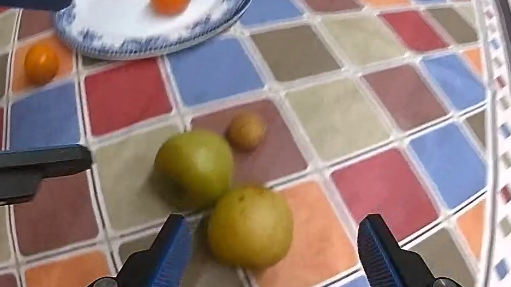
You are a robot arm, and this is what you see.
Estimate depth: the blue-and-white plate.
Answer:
Roughly 29.1 cm.
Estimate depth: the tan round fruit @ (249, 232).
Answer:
Roughly 16.7 cm.
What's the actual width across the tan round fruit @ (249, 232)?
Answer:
Maybe 4.7 cm.
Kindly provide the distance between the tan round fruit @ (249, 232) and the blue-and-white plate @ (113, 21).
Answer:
Just about 24.9 cm.
